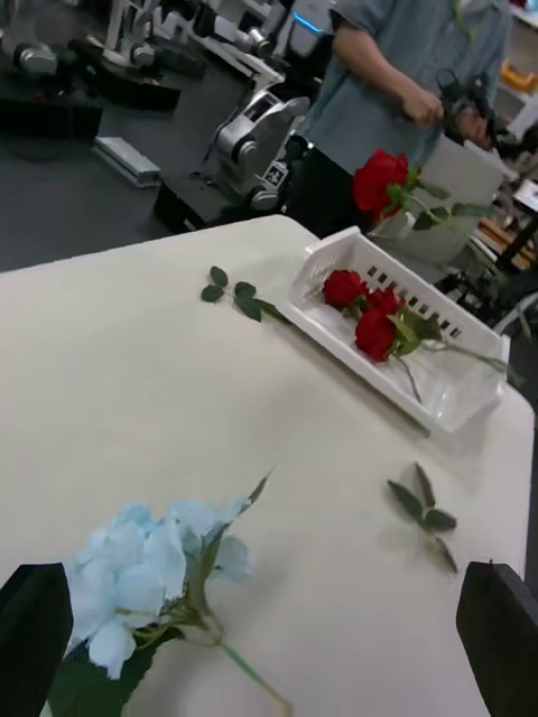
what depth is the spot at [268, 35] at
(Unit: cm) Reply in plain English. In camera coordinates, the spot at [268, 35] has a depth of 197 centimetres.
In this picture, how far from the camera is the spot at [272, 446] in cm? Reply in plain English. In camera coordinates, the spot at [272, 446] has a depth of 53 centimetres.
What is the distance between the camera and the spot at [99, 579] in cm? Reply in plain English. Relative to the camera, the spot at [99, 579] sits at a depth of 24 centimetres.
Find which of the spot at [75, 473] and the spot at [287, 312] lies farther from the camera. Reply in plain English. Between the spot at [75, 473] and the spot at [287, 312], the object deeper in the scene is the spot at [287, 312].
